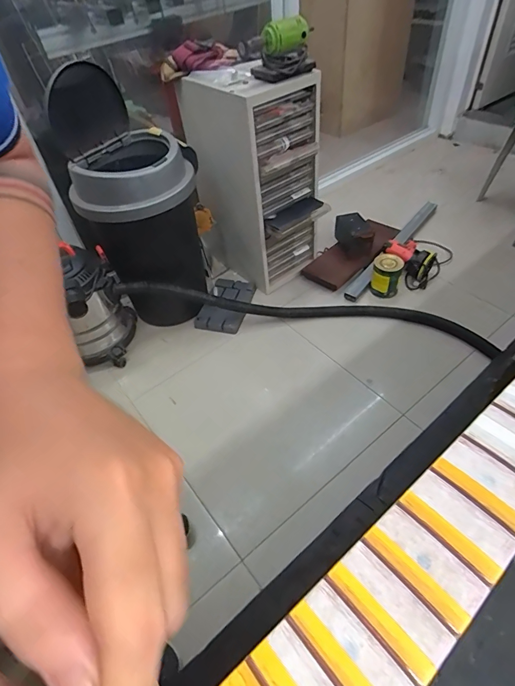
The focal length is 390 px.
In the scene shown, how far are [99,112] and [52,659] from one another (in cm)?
139.6

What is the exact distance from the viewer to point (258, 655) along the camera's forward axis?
0.511 feet

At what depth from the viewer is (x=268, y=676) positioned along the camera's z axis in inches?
5.94

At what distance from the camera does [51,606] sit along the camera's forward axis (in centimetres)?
13.8

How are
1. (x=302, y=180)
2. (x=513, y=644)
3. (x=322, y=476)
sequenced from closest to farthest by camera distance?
1. (x=513, y=644)
2. (x=322, y=476)
3. (x=302, y=180)

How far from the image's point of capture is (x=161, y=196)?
1076mm

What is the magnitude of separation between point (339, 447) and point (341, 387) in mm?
202

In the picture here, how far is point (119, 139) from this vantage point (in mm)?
1228

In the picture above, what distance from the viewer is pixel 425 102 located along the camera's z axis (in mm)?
2281

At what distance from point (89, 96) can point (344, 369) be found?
3.816 ft

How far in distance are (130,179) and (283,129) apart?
0.49 meters

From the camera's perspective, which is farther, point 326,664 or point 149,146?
point 149,146

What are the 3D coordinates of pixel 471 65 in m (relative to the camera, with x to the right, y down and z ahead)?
(0.984, -1.274, 1.782)

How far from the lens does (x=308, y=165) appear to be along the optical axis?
51.71 inches

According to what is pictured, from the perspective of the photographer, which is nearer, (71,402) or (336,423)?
(71,402)

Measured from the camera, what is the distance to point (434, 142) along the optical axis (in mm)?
2310

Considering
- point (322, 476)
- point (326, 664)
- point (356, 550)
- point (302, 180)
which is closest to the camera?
point (326, 664)

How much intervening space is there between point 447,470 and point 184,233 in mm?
1270

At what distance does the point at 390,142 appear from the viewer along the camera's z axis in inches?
97.19

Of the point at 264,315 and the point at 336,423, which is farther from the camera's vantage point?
the point at 264,315

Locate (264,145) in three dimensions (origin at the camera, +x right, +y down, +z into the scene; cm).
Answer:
(2.3, -60.7, 119.4)

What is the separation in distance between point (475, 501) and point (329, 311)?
134.1 cm

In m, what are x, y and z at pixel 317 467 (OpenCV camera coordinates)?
(0.178, 0.370, 1.154)
